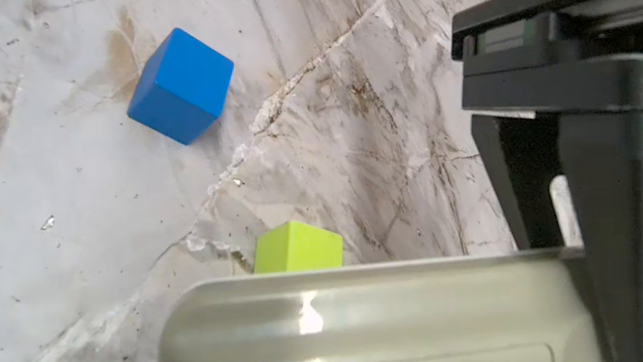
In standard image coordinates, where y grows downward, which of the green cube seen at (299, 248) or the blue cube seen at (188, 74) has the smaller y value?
the blue cube

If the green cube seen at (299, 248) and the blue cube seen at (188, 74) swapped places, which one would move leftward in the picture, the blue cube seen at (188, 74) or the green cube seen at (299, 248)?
the green cube

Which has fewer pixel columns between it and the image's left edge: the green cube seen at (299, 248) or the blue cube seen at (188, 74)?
the blue cube

